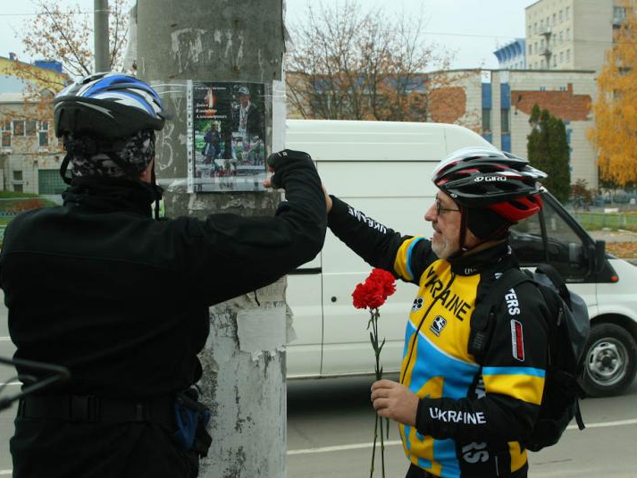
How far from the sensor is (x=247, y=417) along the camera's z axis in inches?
102

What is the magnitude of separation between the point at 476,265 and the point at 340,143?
4.46 meters

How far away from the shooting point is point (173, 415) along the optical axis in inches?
77.8

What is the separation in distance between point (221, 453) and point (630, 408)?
5.81 metres

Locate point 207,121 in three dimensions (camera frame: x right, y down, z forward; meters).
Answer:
(-0.37, -0.40, 2.56)

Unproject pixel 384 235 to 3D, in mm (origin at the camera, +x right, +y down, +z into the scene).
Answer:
(273, -15, 3101)

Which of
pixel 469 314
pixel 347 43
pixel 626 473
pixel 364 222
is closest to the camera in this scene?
pixel 469 314

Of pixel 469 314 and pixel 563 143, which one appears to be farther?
pixel 563 143

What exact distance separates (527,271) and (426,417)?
64 cm

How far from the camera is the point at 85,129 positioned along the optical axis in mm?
1875

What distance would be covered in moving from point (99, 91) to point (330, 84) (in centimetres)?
2236

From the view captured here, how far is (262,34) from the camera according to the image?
2625mm

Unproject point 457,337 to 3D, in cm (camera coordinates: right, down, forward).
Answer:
(44, 31, 238)

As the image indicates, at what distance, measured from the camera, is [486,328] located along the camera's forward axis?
2.30 meters

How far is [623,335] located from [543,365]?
5.77 meters

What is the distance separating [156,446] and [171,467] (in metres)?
0.08

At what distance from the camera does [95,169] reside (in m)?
1.91

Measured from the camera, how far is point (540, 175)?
8.34 ft

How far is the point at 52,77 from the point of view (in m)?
25.2

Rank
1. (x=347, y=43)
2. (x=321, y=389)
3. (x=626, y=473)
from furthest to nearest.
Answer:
(x=347, y=43), (x=321, y=389), (x=626, y=473)

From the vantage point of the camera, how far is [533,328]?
226cm

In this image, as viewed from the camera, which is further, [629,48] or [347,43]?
[629,48]

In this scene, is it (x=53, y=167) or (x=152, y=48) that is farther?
(x=53, y=167)
